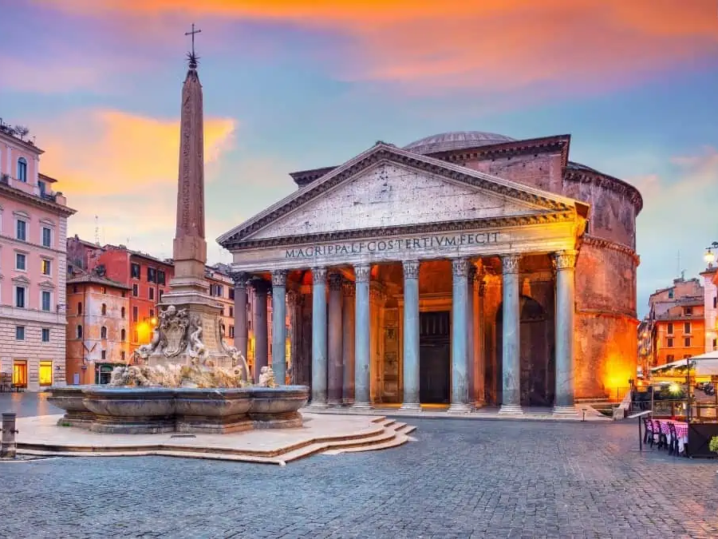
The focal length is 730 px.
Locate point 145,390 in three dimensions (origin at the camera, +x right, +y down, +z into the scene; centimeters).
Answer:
(-430, 244, 1467)

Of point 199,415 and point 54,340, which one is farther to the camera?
point 54,340

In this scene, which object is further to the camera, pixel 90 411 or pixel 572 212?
pixel 572 212

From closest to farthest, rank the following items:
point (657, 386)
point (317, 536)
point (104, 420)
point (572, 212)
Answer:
point (317, 536) < point (104, 420) < point (572, 212) < point (657, 386)

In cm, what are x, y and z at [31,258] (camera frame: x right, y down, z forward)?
(-2014, -69, 4468)

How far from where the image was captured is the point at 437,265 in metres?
37.8

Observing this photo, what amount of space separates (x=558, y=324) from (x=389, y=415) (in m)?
7.48

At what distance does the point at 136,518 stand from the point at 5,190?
3884 cm

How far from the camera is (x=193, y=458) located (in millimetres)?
13041

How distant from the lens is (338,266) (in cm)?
3290

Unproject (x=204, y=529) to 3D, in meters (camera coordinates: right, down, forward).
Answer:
(-1.63, 2.74, 7.68)

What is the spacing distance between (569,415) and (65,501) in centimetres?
2226

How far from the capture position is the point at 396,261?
31.3 meters

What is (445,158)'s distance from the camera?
3834 centimetres

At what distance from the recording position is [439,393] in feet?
126

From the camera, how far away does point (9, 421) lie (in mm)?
13091

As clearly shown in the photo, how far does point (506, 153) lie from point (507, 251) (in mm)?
9277

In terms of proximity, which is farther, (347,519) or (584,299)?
(584,299)

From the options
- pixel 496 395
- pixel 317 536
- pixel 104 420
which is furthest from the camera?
pixel 496 395

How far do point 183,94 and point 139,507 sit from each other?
36.8ft

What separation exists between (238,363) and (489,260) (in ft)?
62.2

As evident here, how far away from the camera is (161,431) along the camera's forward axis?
15.1 m

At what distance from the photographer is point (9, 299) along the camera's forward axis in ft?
140
